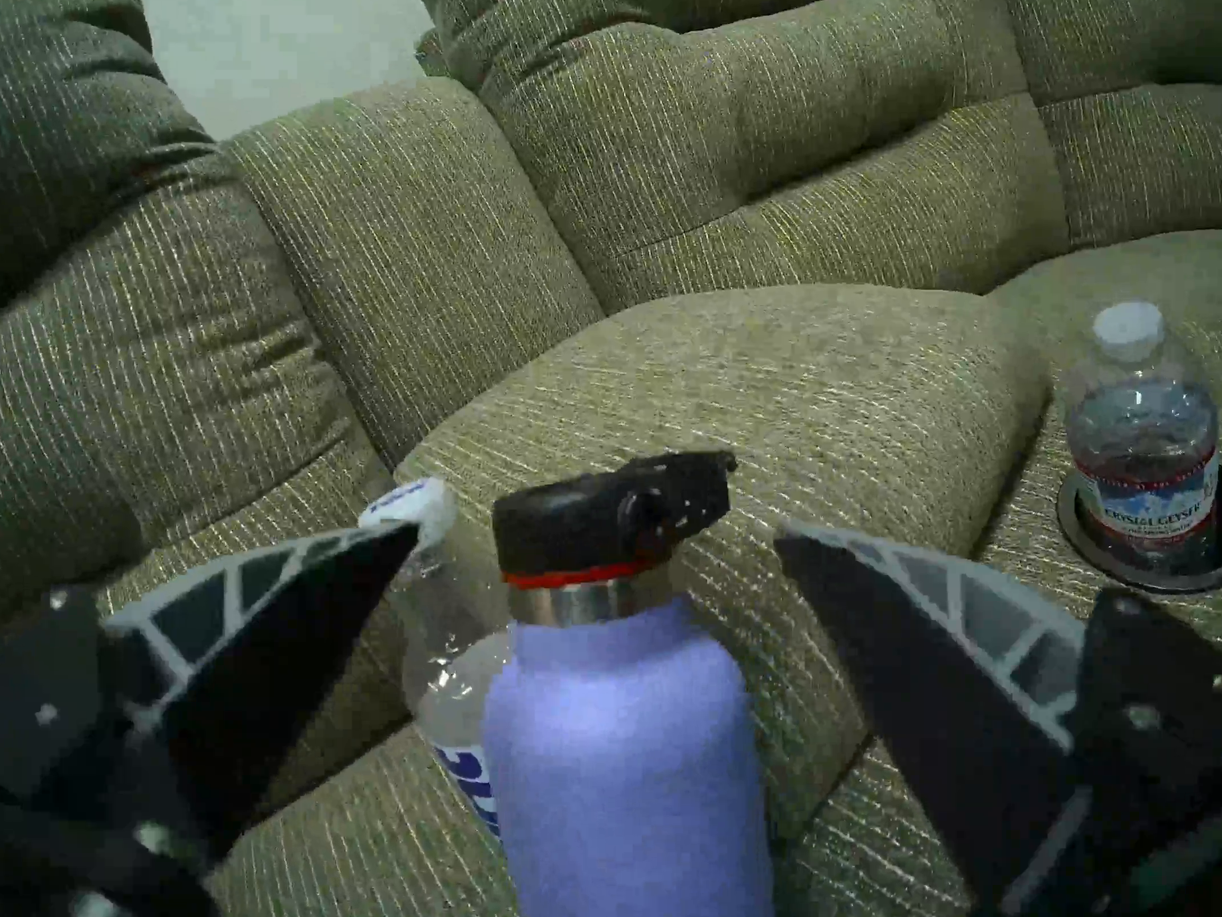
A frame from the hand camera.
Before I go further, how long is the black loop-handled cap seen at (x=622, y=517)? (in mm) 66 mm
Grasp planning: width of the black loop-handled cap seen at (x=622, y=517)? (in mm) 23 mm
